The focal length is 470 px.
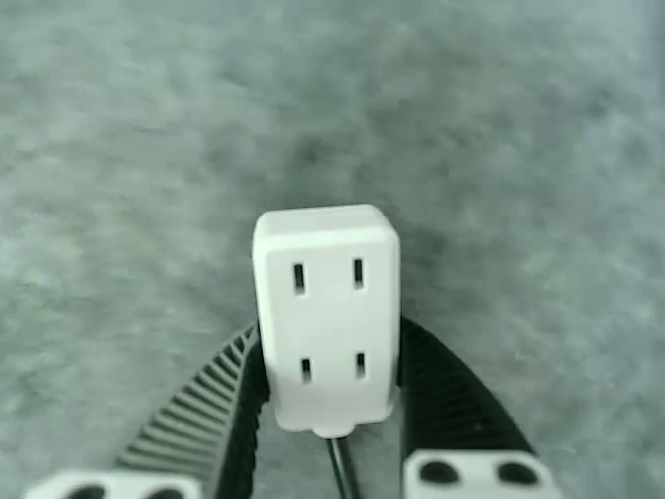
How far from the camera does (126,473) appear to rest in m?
0.073

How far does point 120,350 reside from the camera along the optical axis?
0.115 m

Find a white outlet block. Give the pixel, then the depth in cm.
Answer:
(327, 312), 9.6 cm

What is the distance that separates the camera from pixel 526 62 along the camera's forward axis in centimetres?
11.4

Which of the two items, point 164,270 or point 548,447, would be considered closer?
point 164,270

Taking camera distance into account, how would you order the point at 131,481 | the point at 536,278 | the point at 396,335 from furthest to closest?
the point at 536,278 > the point at 396,335 > the point at 131,481

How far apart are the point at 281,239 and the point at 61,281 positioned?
0.188 feet

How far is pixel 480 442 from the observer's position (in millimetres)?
80

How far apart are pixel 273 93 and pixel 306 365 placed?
0.204 feet

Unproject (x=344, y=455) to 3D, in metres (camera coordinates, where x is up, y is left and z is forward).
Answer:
(-0.055, -0.004, 0.126)

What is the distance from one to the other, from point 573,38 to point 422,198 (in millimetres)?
52

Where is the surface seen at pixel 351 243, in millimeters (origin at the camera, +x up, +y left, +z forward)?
(1, -4, 91)

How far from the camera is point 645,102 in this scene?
12.0 cm

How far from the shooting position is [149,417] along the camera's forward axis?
11.9cm

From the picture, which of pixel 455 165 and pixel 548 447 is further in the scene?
pixel 548 447

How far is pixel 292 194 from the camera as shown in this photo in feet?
0.370

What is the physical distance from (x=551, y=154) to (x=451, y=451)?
0.079 m

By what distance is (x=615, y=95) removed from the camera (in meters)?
0.118
